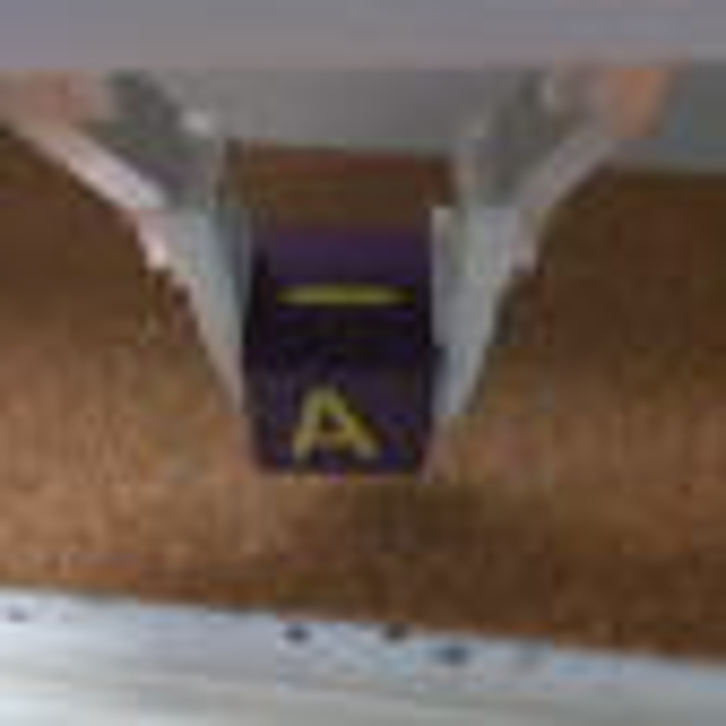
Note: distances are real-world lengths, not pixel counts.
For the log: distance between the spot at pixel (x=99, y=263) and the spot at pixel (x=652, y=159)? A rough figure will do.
around 25 centimetres
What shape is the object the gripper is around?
It is shaped like a cube.
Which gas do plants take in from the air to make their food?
Plants take in carbon dioxide.
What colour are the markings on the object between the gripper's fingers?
The markings are yellow.
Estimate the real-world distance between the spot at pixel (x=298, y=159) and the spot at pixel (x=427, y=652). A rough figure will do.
around 27 centimetres
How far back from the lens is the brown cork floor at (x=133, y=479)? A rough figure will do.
around 23 centimetres
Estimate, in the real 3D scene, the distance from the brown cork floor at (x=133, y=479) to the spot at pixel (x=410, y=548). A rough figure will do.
around 7 centimetres
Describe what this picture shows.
A robot gripper has its two pale fingers on either side of a dark purple block marked with a yellow letter A and a yellow bar, above a brown speckled surface with a whitish edge.
